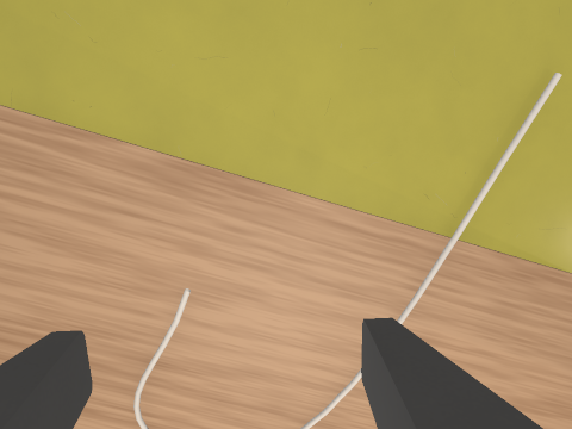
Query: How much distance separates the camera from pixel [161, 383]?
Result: Roughly 0.382 m from the viewpoint.
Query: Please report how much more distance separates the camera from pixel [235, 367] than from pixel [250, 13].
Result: Depth difference is 0.078 m.
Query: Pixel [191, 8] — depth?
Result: Around 0.301 m.
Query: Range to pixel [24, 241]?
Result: I'd estimate 0.340 m.
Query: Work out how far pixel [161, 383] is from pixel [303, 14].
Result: 0.312 m
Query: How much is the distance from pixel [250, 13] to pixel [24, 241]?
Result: About 0.237 m apart.
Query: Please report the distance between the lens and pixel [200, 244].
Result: Somewhere near 0.348 m.
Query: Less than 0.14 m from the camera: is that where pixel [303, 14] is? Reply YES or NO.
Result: NO
